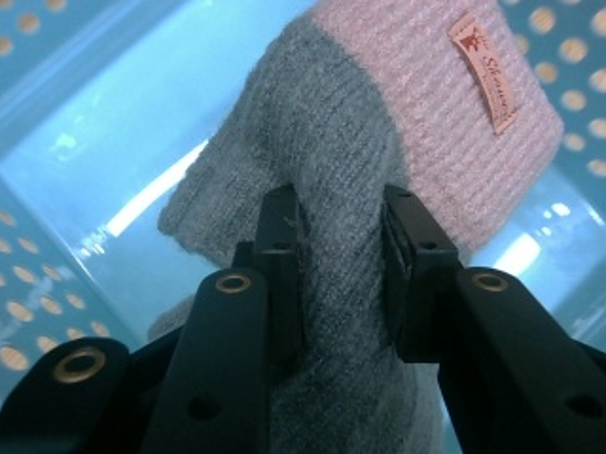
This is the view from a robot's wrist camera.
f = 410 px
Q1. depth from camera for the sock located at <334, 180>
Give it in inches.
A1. 3.9

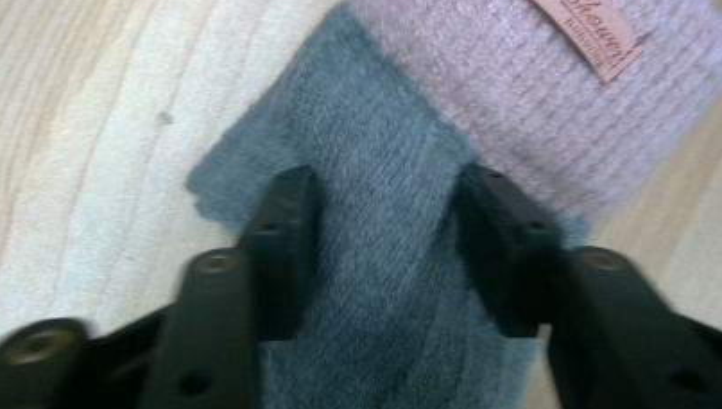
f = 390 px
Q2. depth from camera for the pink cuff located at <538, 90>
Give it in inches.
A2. 3.5

